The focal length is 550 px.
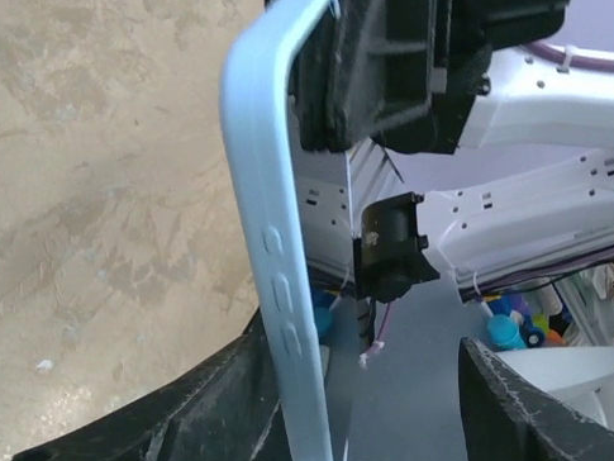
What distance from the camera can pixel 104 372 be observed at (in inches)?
15.62

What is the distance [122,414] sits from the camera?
0.314 ft

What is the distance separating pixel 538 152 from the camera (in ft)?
2.381

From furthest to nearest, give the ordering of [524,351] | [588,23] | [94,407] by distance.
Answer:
1. [524,351]
2. [588,23]
3. [94,407]

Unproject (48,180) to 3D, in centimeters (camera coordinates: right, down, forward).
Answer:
(-18.1, -3.5, 41.8)

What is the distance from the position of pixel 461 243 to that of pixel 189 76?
1.031 feet

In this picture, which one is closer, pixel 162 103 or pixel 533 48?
pixel 533 48

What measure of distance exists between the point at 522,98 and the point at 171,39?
0.373 meters

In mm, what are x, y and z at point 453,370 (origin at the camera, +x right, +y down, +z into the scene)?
(216, 206, 770)

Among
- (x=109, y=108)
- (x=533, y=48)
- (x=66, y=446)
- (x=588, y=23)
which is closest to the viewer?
(x=66, y=446)

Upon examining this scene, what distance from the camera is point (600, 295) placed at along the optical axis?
55.05 inches

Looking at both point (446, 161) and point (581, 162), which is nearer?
point (581, 162)

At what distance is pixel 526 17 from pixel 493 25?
0.056 ft

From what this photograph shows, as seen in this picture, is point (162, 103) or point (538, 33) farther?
point (162, 103)

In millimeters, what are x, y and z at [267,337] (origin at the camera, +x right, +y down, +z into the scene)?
(-9, 27, 139)

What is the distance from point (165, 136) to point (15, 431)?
270mm

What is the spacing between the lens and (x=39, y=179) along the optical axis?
0.414 metres

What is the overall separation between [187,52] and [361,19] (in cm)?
45.6

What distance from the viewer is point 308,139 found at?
0.481 feet

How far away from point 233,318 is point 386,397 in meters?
0.230

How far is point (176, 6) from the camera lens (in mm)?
587

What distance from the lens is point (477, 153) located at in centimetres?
76.1

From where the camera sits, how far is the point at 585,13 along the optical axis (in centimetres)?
60.9
